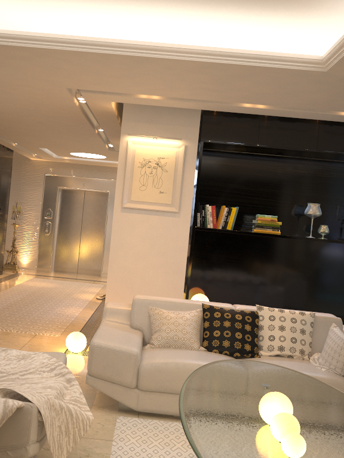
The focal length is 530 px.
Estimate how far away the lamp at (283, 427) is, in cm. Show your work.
Edges: (271, 432), (298, 421)
Actual span ~ 11.7 cm
Span in pixels = sqrt((298 - 271)**2 + (432 - 421)**2) = 29 px
Distance = focal length * actual span / span in pixels = 530 * 11.7 / 29 = 213.8 cm
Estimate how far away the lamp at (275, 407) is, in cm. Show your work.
Edges: (259, 412), (290, 400)
Actual span ~ 14.4 cm
Span in pixels = sqrt((290 - 259)**2 + (412 - 400)**2) = 33 px
Distance = focal length * actual span / span in pixels = 530 * 14.4 / 33 = 231.3 cm
